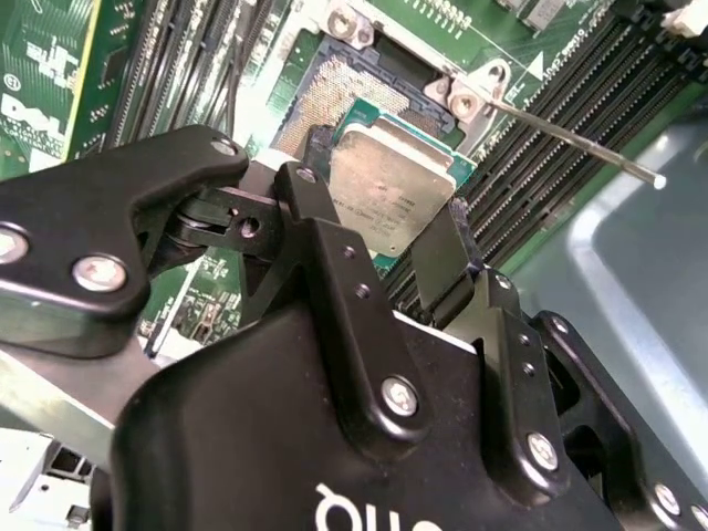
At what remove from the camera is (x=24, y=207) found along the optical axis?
0.064 meters

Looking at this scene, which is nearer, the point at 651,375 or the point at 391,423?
the point at 391,423

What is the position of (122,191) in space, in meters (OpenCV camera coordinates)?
(-0.040, -0.013, 0.077)

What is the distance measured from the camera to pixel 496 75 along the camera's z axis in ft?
0.468

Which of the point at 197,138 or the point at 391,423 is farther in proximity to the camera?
the point at 197,138

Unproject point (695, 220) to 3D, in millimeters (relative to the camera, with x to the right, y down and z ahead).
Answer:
(107, -13, 135)

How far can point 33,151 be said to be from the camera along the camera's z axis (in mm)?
163

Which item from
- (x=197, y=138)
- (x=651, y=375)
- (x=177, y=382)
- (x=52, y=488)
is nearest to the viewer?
(x=177, y=382)

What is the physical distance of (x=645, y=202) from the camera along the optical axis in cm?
15.4

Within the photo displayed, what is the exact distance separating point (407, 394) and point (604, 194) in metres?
0.141

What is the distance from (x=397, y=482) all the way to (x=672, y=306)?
0.112 m

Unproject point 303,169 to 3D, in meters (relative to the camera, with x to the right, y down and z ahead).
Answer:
(-0.013, -0.025, 0.118)

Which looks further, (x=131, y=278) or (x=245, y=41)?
(x=245, y=41)

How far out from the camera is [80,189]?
0.237 ft

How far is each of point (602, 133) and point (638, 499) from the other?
0.117 metres

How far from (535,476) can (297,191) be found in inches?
3.00

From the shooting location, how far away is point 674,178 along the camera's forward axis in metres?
0.148

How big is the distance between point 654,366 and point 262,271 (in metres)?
0.113

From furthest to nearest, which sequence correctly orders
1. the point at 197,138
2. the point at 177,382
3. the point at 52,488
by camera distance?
the point at 52,488 > the point at 197,138 > the point at 177,382

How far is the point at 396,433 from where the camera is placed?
2.40 inches

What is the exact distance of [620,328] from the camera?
139 mm

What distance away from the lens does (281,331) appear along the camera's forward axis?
0.073m

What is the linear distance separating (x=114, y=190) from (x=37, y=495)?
0.156 metres
